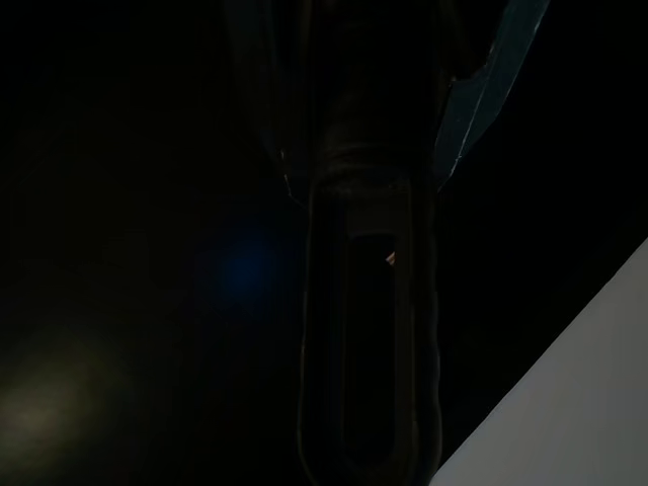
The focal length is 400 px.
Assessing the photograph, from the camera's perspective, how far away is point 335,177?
0.07m

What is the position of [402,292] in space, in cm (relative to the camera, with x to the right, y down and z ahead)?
(1.2, 0.6, 6.2)

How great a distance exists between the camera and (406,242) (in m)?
0.06

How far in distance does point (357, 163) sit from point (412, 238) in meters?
0.01

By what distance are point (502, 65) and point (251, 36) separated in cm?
4.1

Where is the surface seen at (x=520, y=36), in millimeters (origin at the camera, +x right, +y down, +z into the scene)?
(30, -34, 62)

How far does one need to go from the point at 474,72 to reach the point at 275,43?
0.03 meters

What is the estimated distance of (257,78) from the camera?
6.8 centimetres

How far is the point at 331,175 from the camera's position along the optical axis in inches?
2.63

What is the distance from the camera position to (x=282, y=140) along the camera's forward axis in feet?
0.23

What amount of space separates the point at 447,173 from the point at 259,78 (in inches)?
1.46

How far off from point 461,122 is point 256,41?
0.04 meters

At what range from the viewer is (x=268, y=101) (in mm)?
70

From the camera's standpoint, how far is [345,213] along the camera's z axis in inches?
2.64

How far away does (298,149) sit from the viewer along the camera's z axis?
7.1 centimetres

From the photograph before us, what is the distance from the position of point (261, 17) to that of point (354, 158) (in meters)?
0.03

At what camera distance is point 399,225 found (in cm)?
6.6

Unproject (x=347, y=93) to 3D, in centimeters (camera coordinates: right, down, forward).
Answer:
(0.3, -2.6, 6.7)
